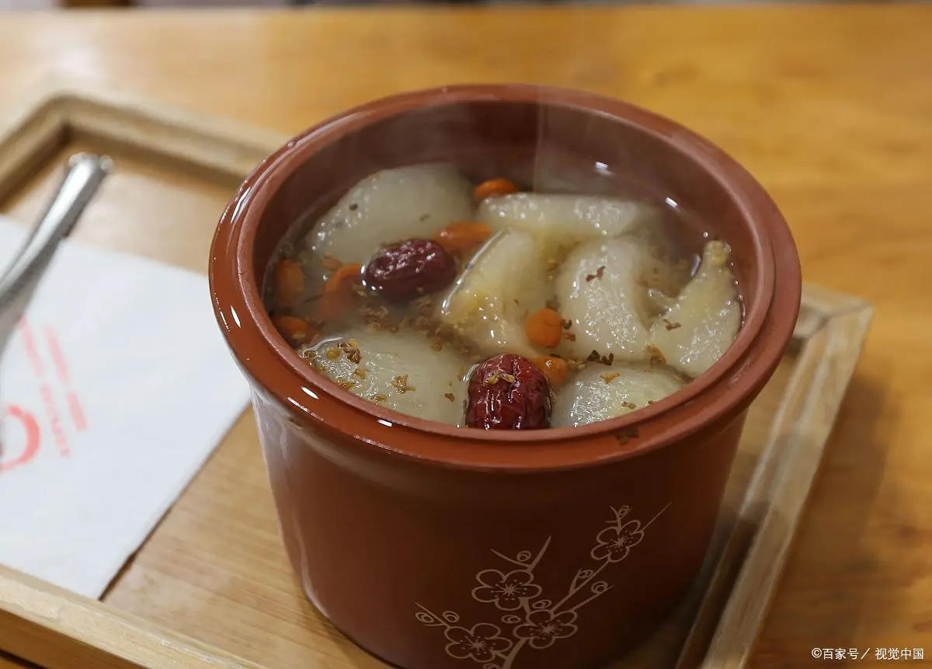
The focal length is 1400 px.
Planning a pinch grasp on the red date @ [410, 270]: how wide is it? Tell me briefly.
Close to 14 millimetres.
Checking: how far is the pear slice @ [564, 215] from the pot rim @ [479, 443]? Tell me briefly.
It comes to 98 millimetres.
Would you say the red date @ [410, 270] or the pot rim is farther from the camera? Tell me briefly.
The red date is more distant.
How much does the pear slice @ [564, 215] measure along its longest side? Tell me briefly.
It comes to about 45 millimetres.
